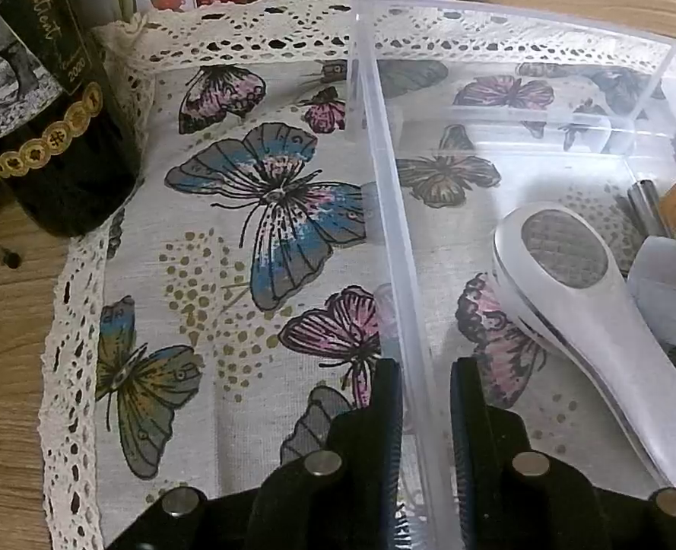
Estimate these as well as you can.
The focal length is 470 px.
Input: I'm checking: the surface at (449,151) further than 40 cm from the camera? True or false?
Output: false
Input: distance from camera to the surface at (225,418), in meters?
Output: 0.159 m
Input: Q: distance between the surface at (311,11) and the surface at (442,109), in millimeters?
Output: 84 mm
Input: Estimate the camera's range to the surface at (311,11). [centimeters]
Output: 20.6 cm
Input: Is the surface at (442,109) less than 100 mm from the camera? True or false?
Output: false
